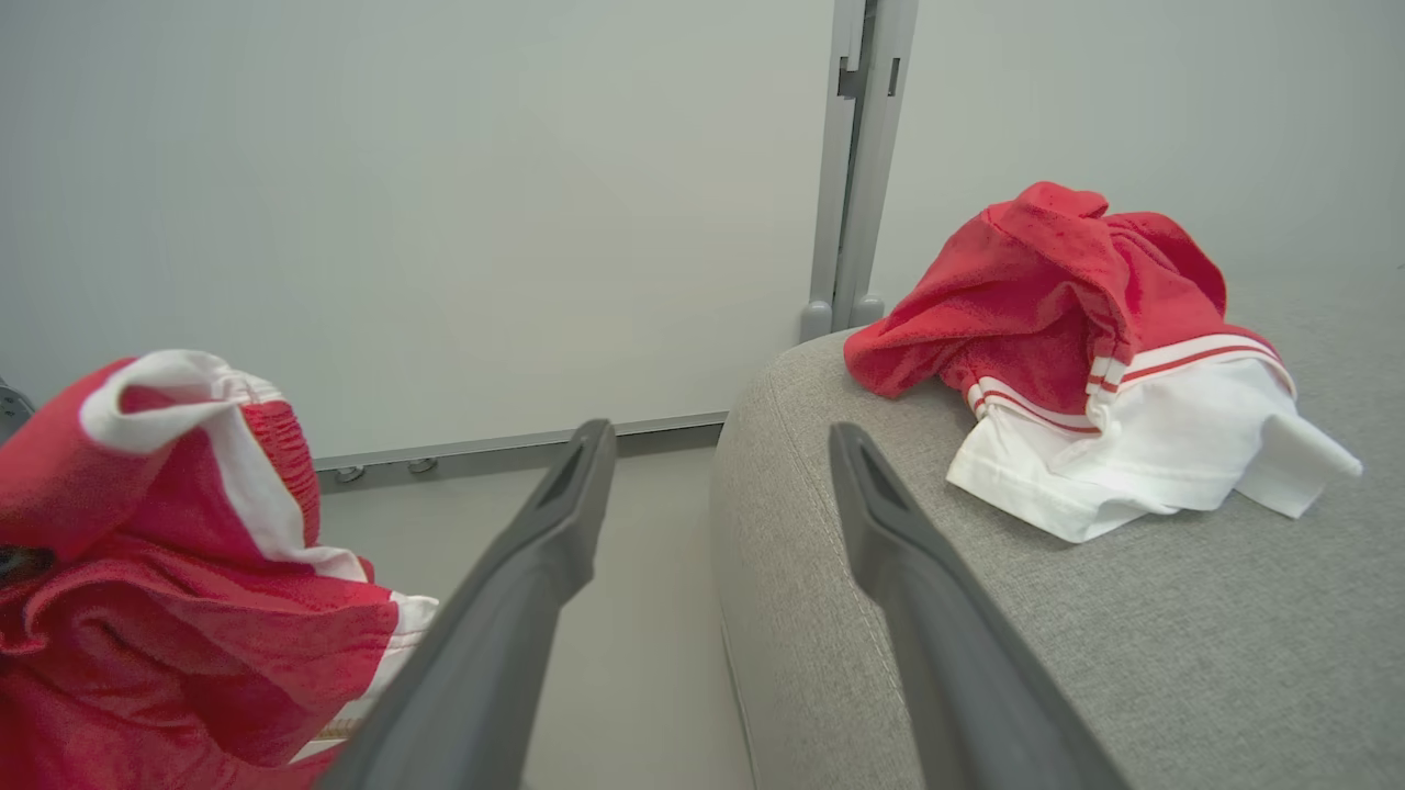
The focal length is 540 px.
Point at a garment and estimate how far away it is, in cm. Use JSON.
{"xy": [1128, 393], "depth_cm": 23.5}
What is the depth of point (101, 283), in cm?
53.3
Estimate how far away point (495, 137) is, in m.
0.524
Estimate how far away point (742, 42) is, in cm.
51.2
